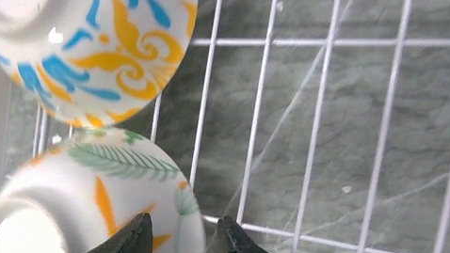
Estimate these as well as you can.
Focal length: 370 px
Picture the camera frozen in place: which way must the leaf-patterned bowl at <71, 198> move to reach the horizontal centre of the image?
right
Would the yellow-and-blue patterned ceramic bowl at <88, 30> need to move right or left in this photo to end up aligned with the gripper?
right
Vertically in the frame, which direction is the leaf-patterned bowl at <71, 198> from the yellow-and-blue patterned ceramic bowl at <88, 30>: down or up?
down
